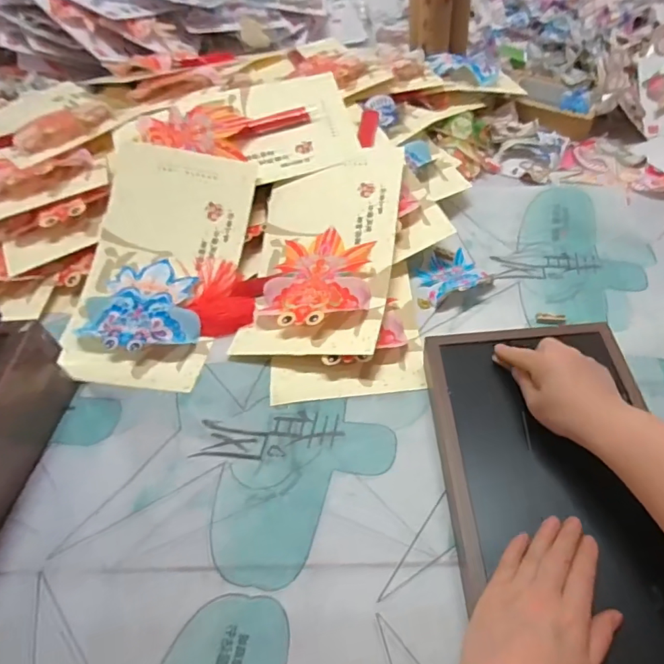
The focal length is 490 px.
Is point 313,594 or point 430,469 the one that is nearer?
point 313,594

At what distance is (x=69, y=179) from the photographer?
74.6cm

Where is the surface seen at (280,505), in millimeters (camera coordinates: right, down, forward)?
(-47, 164, 450)

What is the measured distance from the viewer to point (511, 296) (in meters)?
0.600

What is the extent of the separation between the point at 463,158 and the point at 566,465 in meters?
0.558

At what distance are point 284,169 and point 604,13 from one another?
0.865m

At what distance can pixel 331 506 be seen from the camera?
44.2 cm

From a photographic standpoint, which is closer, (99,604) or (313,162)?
(99,604)

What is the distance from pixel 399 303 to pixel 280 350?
0.517 ft

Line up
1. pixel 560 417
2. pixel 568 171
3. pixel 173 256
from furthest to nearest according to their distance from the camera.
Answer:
pixel 568 171 > pixel 173 256 > pixel 560 417

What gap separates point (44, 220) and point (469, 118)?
0.627m

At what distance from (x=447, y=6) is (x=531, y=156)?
12.89 inches

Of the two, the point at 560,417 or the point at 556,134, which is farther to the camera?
the point at 556,134

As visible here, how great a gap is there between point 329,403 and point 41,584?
11.65 inches

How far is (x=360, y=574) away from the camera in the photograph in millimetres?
397

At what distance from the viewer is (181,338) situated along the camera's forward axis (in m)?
0.604

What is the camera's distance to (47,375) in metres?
0.543

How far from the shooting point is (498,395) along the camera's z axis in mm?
458

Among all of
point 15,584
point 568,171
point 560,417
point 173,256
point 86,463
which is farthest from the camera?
point 568,171

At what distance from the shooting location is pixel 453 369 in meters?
0.486

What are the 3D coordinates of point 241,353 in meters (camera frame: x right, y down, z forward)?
(-0.099, 0.029, 0.578)

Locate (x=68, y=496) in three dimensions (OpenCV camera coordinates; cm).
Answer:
(-24.5, 15.9, 48.3)

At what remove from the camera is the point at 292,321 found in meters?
0.561
